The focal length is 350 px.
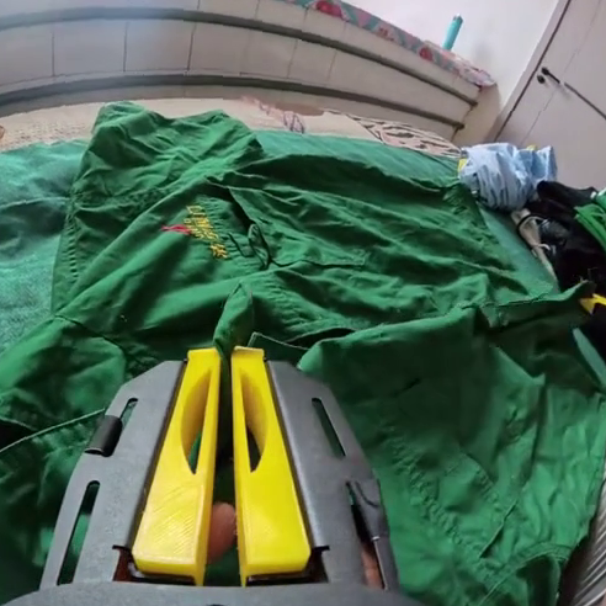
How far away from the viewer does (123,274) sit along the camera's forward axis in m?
0.30

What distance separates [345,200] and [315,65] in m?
1.41

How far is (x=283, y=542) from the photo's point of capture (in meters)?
0.06

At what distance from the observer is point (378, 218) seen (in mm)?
597

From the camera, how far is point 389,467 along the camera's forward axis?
0.29m

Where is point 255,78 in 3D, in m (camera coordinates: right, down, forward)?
(-0.165, -1.036, 1.425)

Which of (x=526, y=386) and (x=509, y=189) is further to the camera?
(x=509, y=189)

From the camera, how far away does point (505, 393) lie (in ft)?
1.45

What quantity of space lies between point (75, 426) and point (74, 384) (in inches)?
1.35

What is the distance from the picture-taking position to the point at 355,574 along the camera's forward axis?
2.13 inches

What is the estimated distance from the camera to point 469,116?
2.74 meters

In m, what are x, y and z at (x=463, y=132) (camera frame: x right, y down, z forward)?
(1.481, -1.533, 2.831)

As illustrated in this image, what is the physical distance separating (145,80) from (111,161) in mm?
1038

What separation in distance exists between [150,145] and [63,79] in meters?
0.92

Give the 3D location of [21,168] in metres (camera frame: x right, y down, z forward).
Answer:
(-0.393, -0.219, 0.379)

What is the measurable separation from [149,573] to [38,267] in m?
0.39

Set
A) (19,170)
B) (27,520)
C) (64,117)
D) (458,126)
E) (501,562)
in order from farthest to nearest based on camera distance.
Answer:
(458,126)
(64,117)
(19,170)
(501,562)
(27,520)

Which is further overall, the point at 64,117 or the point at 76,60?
the point at 76,60

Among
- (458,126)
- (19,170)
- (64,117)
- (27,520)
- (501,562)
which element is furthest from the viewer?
(458,126)

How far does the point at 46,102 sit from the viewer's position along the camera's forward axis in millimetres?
919

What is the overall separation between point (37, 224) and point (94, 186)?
0.09 meters

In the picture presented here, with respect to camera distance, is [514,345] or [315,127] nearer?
[514,345]

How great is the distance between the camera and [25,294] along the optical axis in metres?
0.28
